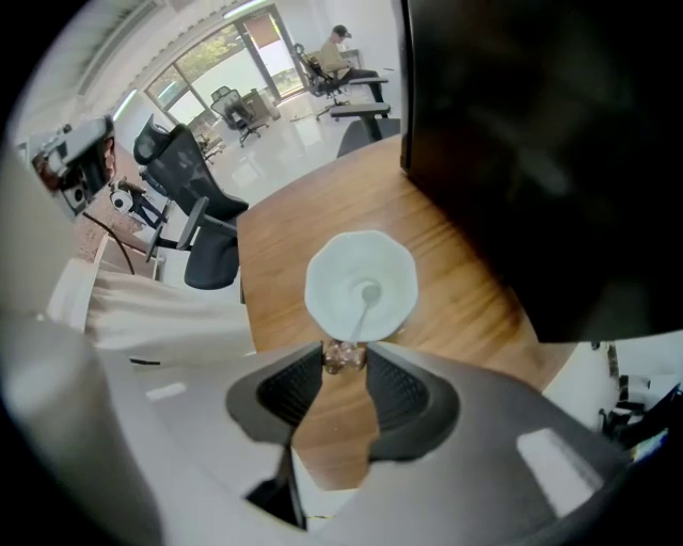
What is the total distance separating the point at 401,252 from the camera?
0.456 ft

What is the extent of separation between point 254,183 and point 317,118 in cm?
148.2

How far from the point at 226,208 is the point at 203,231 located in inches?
12.23

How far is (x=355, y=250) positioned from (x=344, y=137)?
108.5cm

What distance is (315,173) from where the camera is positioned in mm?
341

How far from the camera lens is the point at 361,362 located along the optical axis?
10.6 centimetres

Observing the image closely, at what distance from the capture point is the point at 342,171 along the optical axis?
325 millimetres

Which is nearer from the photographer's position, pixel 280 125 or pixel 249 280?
pixel 249 280

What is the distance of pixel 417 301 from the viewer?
0.665ft

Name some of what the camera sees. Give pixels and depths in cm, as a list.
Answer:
- thin spoon (362, 310): 15.2 cm
- cup (332, 283): 16.2 cm

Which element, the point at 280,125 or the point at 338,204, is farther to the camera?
the point at 280,125

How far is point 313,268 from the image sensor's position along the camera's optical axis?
0.16 meters

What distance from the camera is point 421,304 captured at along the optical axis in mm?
200

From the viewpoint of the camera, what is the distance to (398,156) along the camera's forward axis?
30.6cm

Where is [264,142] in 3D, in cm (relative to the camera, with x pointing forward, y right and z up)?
(213.7, -134.9, 211.6)

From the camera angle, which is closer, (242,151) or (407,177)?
(407,177)

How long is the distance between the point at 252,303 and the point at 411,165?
1.222 ft

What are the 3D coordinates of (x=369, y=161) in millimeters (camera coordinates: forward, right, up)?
(318, 57, 236)
